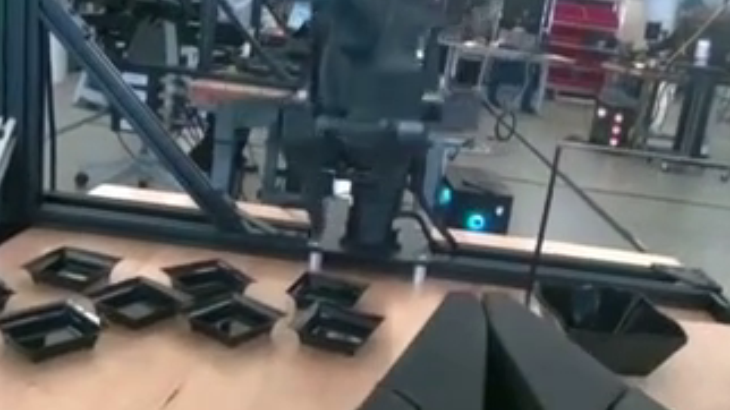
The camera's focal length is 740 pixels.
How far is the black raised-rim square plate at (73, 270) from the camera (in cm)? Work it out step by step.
Physical span ≈ 6.4 cm
Opposite edges: (31, 260), (107, 275)
Apparent span = √((107 − 31)² + (275 − 260)²) = 77 px
Distance = focal length × physical span ÷ apparent span = 740 × 6.4 ÷ 77 = 61.5 cm
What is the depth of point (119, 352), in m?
0.487
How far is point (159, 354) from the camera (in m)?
0.495
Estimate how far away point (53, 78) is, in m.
0.705
